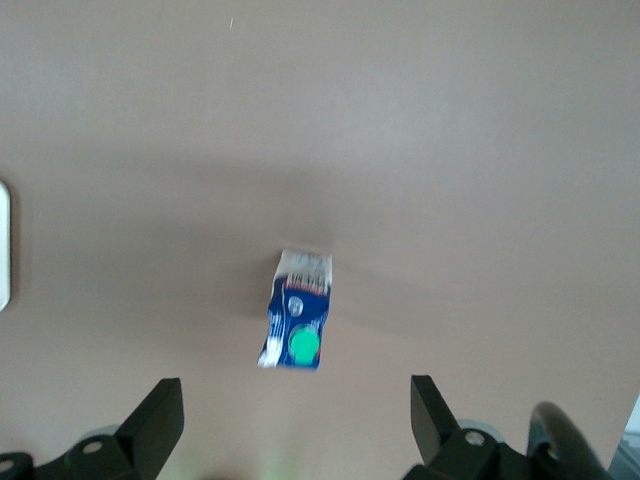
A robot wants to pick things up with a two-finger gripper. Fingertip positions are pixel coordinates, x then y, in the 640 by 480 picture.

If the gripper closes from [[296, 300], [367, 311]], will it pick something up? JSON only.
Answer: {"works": false, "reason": "finger_hits_object"}

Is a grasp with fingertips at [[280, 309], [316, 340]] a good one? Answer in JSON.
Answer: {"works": false, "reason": "too_narrow"}

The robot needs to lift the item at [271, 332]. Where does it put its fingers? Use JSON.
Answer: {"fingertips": [[260, 320], [333, 327]]}

